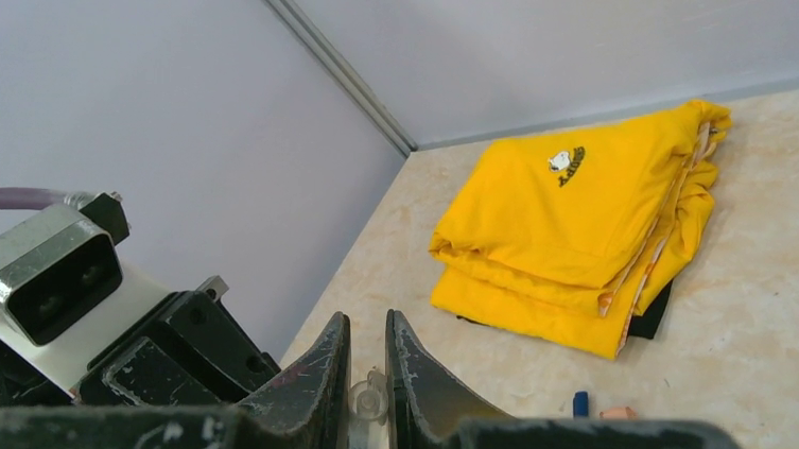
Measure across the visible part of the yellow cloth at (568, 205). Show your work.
Real size ≈ 27.4 cm
Edges: (470, 178), (698, 241)
Apparent size = √((698 - 470)² + (241 - 178)²) = 237 px
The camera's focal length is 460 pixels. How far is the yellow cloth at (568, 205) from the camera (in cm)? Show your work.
Distance = focal length · real size / apparent size = 460 · 27.4 / 237 = 53.2 cm
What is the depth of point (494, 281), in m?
0.523
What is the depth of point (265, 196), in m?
0.821
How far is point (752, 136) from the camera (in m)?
0.463
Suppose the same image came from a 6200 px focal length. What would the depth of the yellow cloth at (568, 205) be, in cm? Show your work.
Distance = focal length · real size / apparent size = 6200 · 27.4 / 237 = 716.8 cm
